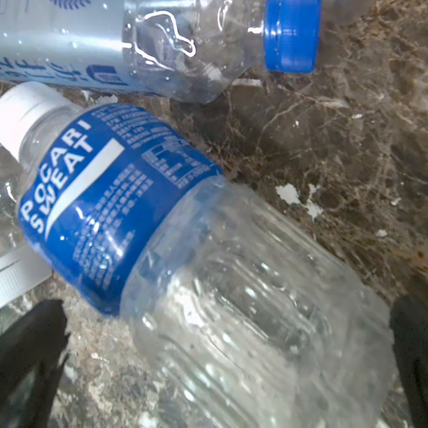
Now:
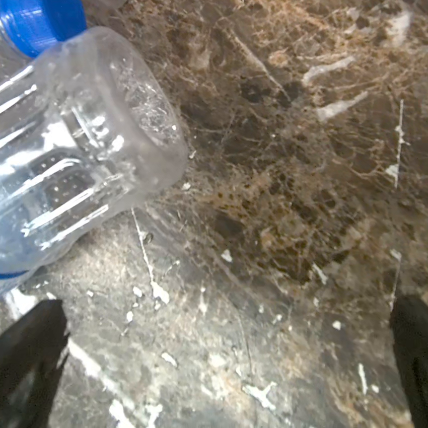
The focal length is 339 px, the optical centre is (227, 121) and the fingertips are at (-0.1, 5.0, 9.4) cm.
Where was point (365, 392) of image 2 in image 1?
out of view
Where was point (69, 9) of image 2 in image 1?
[318, 25]
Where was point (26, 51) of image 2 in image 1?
[271, 65]
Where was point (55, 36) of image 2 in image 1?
[311, 58]
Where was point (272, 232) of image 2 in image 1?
out of view
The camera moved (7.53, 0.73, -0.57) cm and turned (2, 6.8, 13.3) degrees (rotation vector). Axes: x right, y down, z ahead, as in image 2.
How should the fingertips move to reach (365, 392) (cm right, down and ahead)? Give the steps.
Same point in image 1: out of view, so can't triangulate
Depth by eye ≈ 13.5 cm
Right of the camera ≈ 5.5 cm
Down from the camera ≈ 10.2 cm
Offset = (right, down, depth) − fingertips = (5.5, 10.2, 13.5) − (-0.1, 5.0, 9.4) = (5.6, 5.2, 4.1) cm
Between the fingers? no
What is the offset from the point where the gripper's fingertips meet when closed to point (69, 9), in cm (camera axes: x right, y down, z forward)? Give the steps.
Same point in image 1: (318, 25)
Lens distortion: small
Without the rotation = (318, 25) rotated by (-2, -6.8, -13.3) degrees = (253, 26)
Shift in x = 253 − 69 = 184 px
Pixels from centre = 253 − 227 = 26 px
Depth = (focal length × move right − pixels from centre × move ahead) ÷ shift = (339 × 7.53 − 26 × (-0.57)) ÷ 184 = (2552.67 − (-14.82)) ÷ 184 = 2567.49 ÷ 184 = 14.0 cm
Right of the camera ≈ -6.5 cm
Down from the camera ≈ -4.3 cm
Offset = (right, down, depth) − fingertips = (-6.5, -4.3, 14.0) − (-0.1, 5.0, 9.4) = (-6.4, -9.3, 4.6) cm
Between the fingers? no
